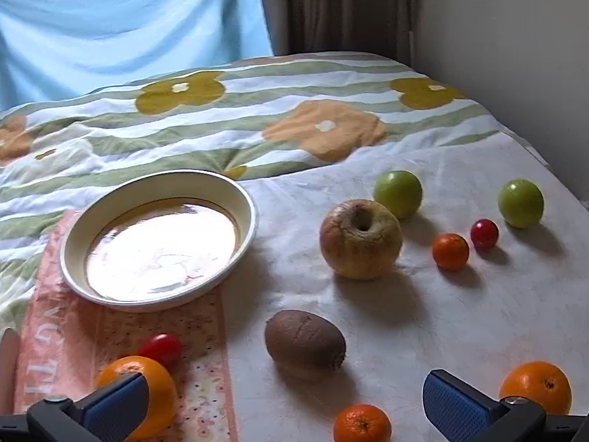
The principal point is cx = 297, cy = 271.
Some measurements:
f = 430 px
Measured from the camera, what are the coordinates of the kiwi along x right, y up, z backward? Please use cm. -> [1.4, -4.7, -30.2]
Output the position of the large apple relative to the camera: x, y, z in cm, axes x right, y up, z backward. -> [6.2, 3.2, -34.8]
